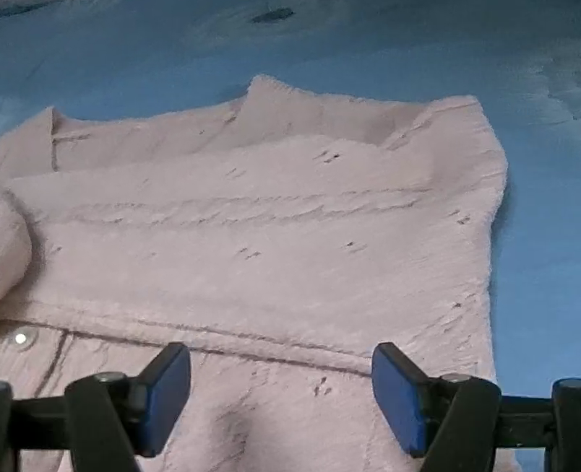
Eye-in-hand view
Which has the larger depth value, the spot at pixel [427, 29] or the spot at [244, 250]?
The spot at pixel [427, 29]
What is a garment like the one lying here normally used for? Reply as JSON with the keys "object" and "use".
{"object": "garment", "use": "being worn as clothing"}
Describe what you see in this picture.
A pale pinkish piece of fabric that looks like a folded garment lies on a blue surface, with two dark gripper jaws open at the bottom of the view.
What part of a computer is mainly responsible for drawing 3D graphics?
The graphics card (GPU)
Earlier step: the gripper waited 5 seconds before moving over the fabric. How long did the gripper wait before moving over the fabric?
5 seconds
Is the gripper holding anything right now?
No, its two jaws are open and there is nothing gripped between them.
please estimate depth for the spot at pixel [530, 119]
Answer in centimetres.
32.0 cm
